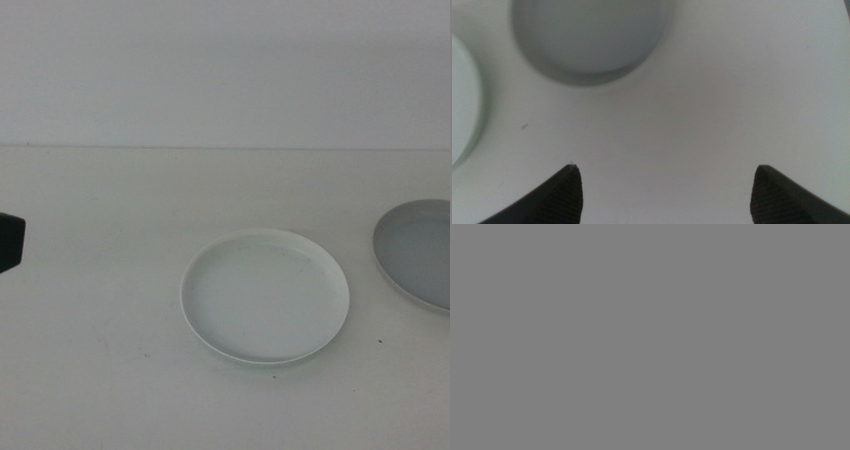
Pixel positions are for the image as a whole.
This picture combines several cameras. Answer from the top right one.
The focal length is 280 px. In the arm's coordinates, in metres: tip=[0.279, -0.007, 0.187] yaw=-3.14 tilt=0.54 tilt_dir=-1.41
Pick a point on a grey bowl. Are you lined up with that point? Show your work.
Grey bowl: at (592, 37)
Spot straight below the gripper: (672, 174)
Gap right in the picture ≈ -0.090 m
Gap up in the picture ≈ 0.154 m
Picture right, in the arm's axes = (cos(yaw), sin(yaw)) = (cos(-3.14), sin(-3.14)) = (-1.000, -0.002)
Picture up, in the arm's axes = (-sin(yaw), cos(yaw)) = (0.002, -1.000)
Move = gap right × picture right + gap up × picture up = -0.090 × (-1.000, -0.002) + 0.154 × (0.002, -1.000) = (0.090, -0.154) m
New position = tip + move = (0.279, -0.007) + (0.090, -0.154) = (0.369, -0.161) m
Distance to move = √(0.090² + (-0.154)²) = 0.178 m
Lined up (within 0.02 m)? 0.178 ≥ 0.02, so no
